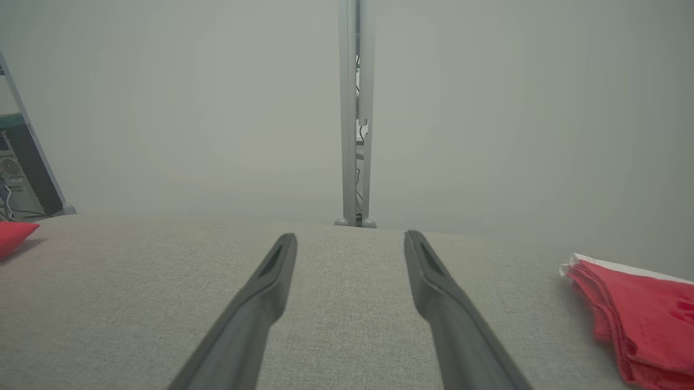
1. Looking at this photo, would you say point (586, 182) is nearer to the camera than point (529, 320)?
No.
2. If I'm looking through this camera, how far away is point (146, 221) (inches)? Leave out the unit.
18.5
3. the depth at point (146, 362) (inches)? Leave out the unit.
8.1
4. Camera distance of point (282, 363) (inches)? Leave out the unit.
8.0
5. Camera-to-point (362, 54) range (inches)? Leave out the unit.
23.1
